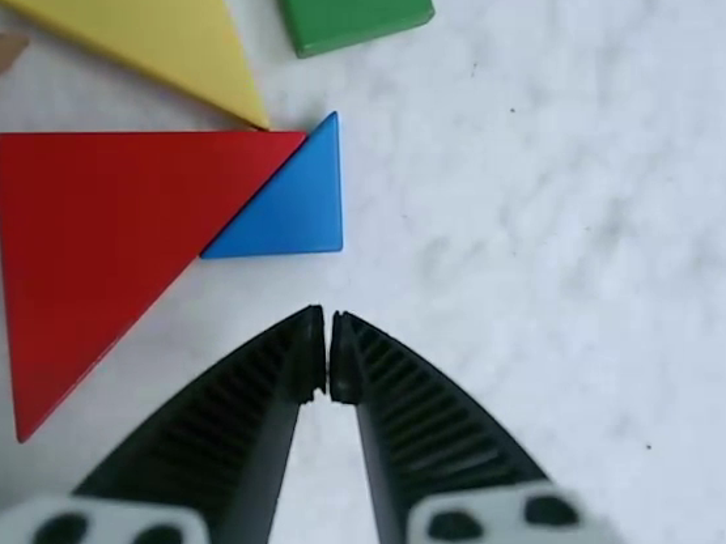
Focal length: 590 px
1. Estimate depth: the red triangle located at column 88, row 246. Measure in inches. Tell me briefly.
Roughly 6.0 inches from the viewpoint.
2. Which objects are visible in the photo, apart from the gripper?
A red piece, a blue piece, part of a yellow piece, part of a green piece and the tip of a brownish item are visible on a pale surface.
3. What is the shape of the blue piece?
The blue piece is a right-angled triangle.
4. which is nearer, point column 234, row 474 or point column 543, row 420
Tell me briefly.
Closer: point column 234, row 474
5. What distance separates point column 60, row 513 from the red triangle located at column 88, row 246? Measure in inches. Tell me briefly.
roughly 3.6 inches
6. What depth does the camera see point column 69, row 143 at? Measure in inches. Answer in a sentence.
It's about 5.9 inches away.
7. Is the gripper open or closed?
Nearly fully closed.
